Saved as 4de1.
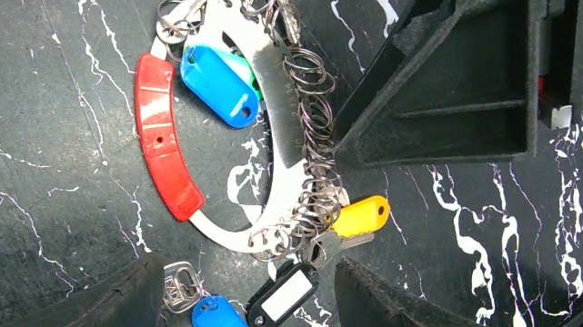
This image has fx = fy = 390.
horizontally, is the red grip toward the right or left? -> left
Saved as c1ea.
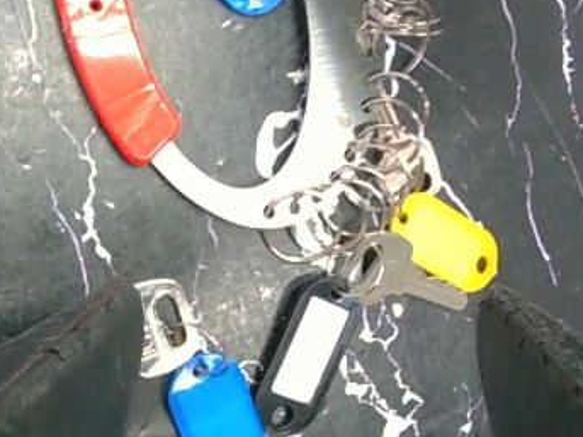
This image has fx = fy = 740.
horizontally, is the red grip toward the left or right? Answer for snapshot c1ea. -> left
